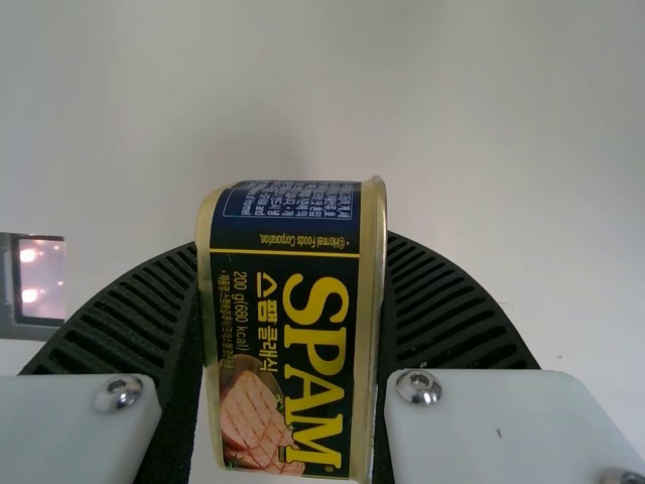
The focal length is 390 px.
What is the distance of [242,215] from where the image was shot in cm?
10.2

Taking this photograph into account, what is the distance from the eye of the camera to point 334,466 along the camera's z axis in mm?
114

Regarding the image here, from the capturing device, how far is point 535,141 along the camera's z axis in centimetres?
20.5

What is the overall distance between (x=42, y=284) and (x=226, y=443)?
0.606 ft

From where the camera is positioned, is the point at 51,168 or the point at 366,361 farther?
the point at 51,168

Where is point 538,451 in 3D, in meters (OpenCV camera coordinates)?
(0.031, 0.031, 0.056)

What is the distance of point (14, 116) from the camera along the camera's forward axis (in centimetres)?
22.9

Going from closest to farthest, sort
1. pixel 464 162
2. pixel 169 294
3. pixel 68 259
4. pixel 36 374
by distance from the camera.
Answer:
pixel 36 374 → pixel 169 294 → pixel 464 162 → pixel 68 259

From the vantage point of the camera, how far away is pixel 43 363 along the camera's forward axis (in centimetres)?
7.8

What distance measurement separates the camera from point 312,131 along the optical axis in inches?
8.45

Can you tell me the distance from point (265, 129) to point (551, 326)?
0.615ft

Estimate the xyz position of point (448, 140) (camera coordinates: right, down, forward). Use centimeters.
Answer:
(6.7, -5.1, 20.9)

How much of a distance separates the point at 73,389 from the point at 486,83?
0.218 meters

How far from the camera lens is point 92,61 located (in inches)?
8.80

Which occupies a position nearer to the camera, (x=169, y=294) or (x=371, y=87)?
(x=169, y=294)

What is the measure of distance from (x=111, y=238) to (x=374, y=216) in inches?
7.35

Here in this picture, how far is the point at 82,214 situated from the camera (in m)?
0.228

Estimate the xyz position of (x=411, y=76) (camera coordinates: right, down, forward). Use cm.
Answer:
(4.8, -8.5, 20.9)

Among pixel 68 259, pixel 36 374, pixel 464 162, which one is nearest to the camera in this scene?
pixel 36 374

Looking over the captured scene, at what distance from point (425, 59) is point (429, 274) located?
0.148 m

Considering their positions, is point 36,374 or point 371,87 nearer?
point 36,374

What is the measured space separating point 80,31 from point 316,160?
15.6cm

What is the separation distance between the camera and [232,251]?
101 mm
